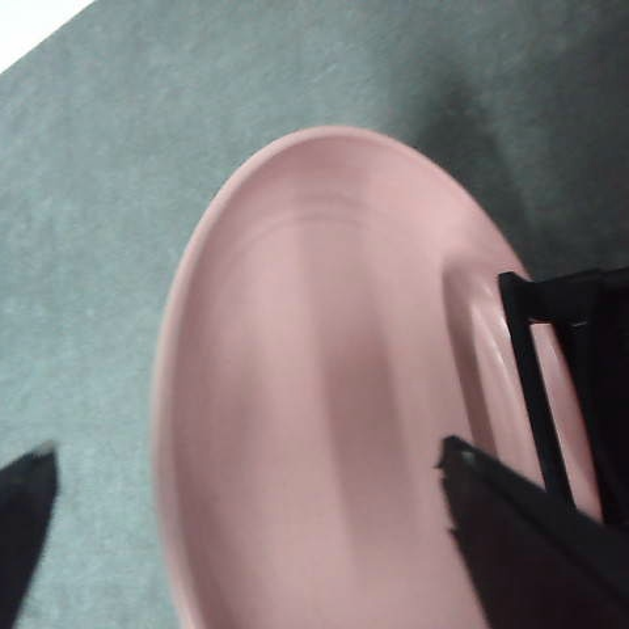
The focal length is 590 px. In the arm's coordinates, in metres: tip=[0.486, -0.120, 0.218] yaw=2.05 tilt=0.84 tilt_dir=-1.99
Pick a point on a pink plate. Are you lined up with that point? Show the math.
Pink plate: at (346, 395)
Spot straight below the gripper: (429, 465)
Offset right in the picture: about -0.016 m
Offset up in the picture: about 0.022 m
Picture right, in the arm's axes = (cos(yaw), sin(yaw)) = (cos(2.05), sin(2.05)) = (-0.461, 0.887)
Picture up, in the arm's axes = (-sin(yaw), cos(yaw)) = (-0.887, -0.461)
Move = offset right * picture right + offset up * picture up = -0.016 * (-0.461, 0.887) + 0.022 * (-0.887, -0.461) = (-0.012, -0.024) m
Goal = tip + move = (0.486, -0.120) + (-0.012, -0.024) = (0.474, -0.144) m
Length of the move = sqrt((-0.012)^2 + (-0.024)^2) = 0.027 m
Lined up (within 0.02 m)? 0.027 >= 0.02, so no
